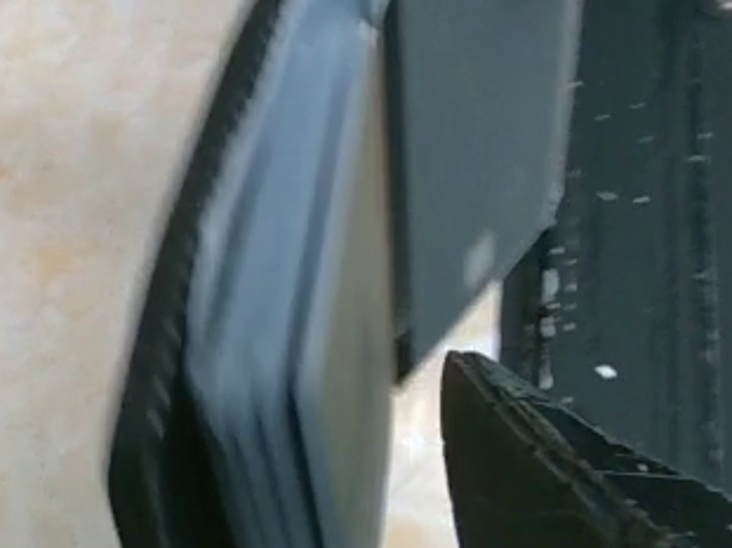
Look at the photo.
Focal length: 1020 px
farther item, the surface at (650, 3) vs the surface at (394, 189) - The surface at (650, 3)
the surface at (107, 22) ↔ the surface at (394, 189) distance - 33 cm
the surface at (107, 22) observed depth - 44 cm
farther of the surface at (554, 429) and the surface at (175, 27) - The surface at (175, 27)
